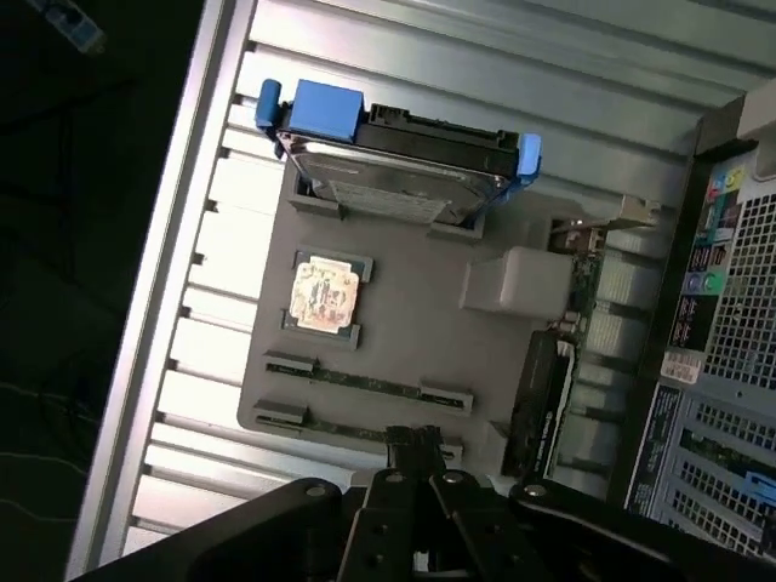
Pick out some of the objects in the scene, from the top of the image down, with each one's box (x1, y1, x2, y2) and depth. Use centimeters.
- gray plastic holder board: [238, 164, 542, 470]; 34.0 cm
- CPU processor chip: [289, 256, 360, 335]; 32.5 cm

